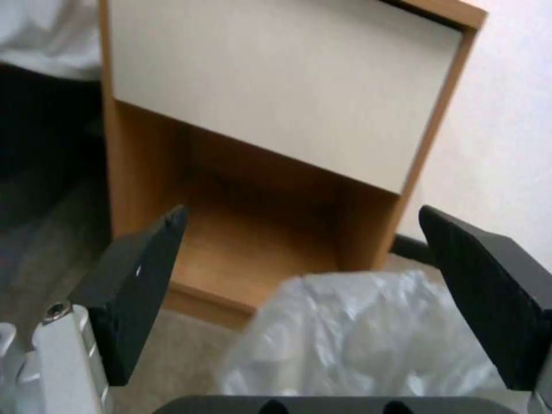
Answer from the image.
Input: does the camera sit more than 100 centimetres from point [472, 126]
Output: no
Input: Judge whether point [64, 63] lies more than 60 centimetres away from the camera.
Output: no
Input: depth from camera for point [418, 259]
Output: 78.4 centimetres, roughly.
Input: Is point [230, 282] more than 25 centimetres from where the picture was taken?
Output: yes
Input: depth of point [143, 208]
Output: Its depth is about 49.0 centimetres.
Input: How much distance separates the camera from point [341, 123]?
Output: Around 32.3 centimetres.
Input: From the camera, how far is point [310, 187]?
Output: I'd estimate 68.8 centimetres.
